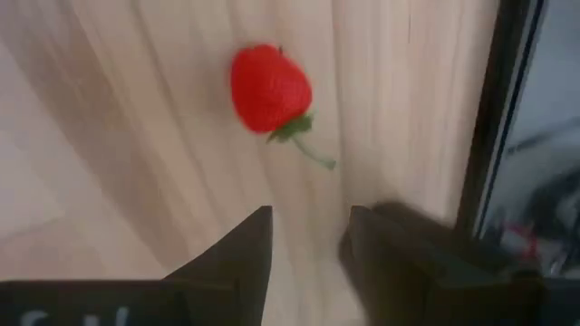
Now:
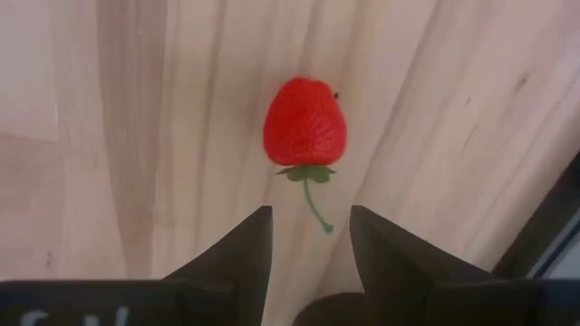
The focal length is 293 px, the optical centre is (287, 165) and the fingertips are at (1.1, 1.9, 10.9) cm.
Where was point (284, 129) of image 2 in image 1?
[253, 101]
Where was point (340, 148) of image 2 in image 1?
[307, 95]
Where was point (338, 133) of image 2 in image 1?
[300, 83]
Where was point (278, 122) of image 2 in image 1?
[245, 97]
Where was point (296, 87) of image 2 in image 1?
[245, 58]
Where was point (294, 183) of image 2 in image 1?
[284, 143]
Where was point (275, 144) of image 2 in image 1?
[252, 118]
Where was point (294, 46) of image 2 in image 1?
[223, 21]
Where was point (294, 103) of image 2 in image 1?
[250, 74]
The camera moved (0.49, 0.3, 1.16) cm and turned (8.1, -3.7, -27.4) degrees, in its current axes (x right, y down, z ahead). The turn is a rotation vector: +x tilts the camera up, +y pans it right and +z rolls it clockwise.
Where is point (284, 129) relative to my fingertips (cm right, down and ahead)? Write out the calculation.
In image 1: (253, 101)
Lens distortion: small
With the camera's turn undone = (253, 101) rotated by (-8.1, 3.7, 27.4) degrees = (295, 138)
Disparity in x = 295 − 284 = 11 px
Pixels from centre = 295 − 287 = 8 px
Depth = (focal length × move right − pixels from centre × move ahead) / disparity = (293 × 0.49 − 8 × 1.16) / 11 = (143.57 − 9.28) / 11 = 134.29 / 11 = 12.2 cm
Right of the camera = (x − centre x) × depth / focal length = (284 − 287) × 12.2 / 293 = -0.1 cm
Down from the camera = (y − centre y) × depth / focal length = (129 − 165) × 12.2 / 293 = -1.5 cm
From the fingertips = (right, down, depth) − fingertips = (-0.1, -1.5, 12.2) − (1.1, 1.9, 10.9) = (-1.2, -3.4, 1.3) cm
Between the fingers? no
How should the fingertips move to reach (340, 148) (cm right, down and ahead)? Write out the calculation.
In image 1: (307, 95)
Lens distortion: small
With the camera's turn undone = (307, 95) rotated by (-8.1, 3.7, 27.4) degrees = (345, 157)
Disparity in y = 157 − 148 = 9 px, too small to triangulate
Estimated depth ≈ 13.4 cm
Right of the camera = (x − centre x) × depth / focal length = (340 − 287) × 13.4 / 293 = 2.4 cm
Down from the camera = (y − centre y) × depth / focal length = (148 − 165) × 13.4 / 293 = -0.8 cm
From the fingertips = (right, down, depth) − fingertips = (2.4, -0.8, 13.4) − (1.1, 1.9, 10.9) = (1.3, -2.7, 2.5) cm
Between the fingers? no
